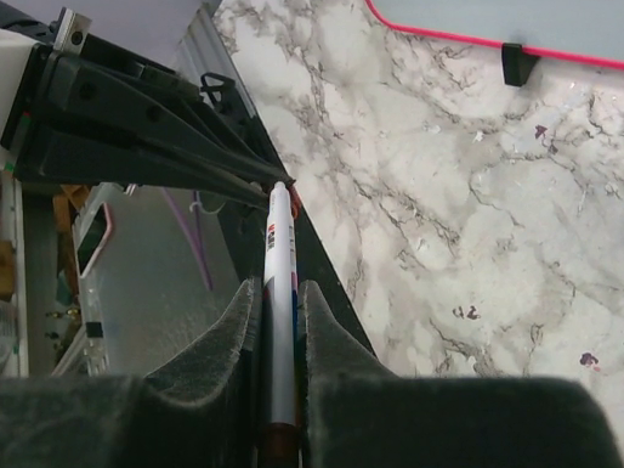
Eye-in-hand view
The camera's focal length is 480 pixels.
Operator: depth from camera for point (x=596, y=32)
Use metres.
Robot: 0.267 m
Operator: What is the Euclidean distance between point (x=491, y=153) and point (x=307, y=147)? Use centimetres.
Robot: 20.9 cm
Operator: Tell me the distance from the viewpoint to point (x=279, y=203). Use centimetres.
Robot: 18.6 cm
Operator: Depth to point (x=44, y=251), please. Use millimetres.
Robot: 2472 mm
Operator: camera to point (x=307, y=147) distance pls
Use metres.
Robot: 0.506 m
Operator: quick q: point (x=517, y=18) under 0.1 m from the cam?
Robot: No
